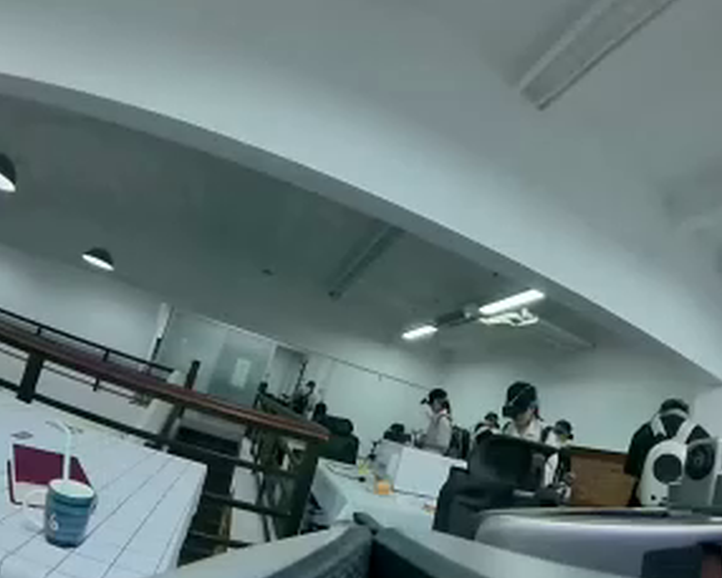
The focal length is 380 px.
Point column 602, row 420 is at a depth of 3.68 m.
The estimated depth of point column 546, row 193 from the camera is 2.30 m.
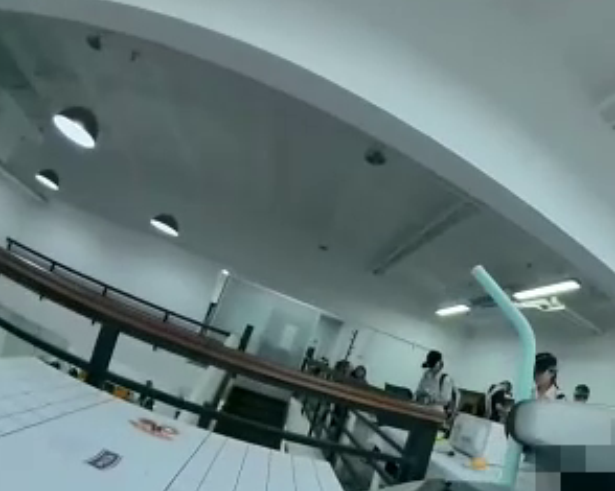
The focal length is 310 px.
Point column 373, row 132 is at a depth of 1.54 m.
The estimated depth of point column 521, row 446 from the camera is 0.11 m.
